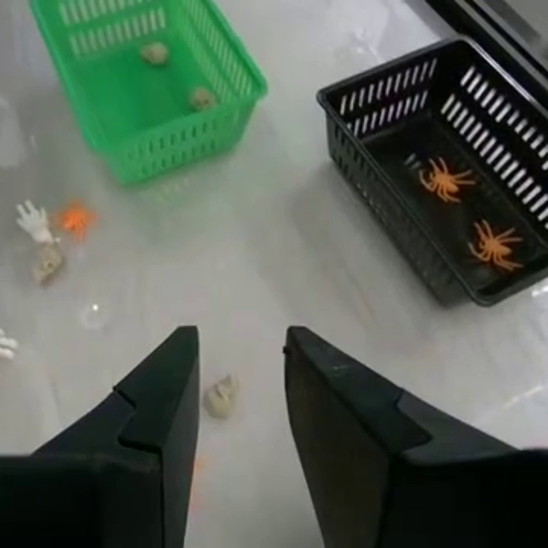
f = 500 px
The approach-axis offset between the TCP and the green bin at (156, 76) is 303 mm.
The approach-axis offset between the TCP and the tan skull is 130 mm.
For pointing at the green bin, the required shift in the wrist image is up.
From the hand camera's perspective, the tan skull is offset from the gripper centerline by 101 mm down.
Compared with the jaws, the green bin is off to the left.
Seen from the wrist camera, the tan skull is offset from the fingertips by 3 mm to the left.
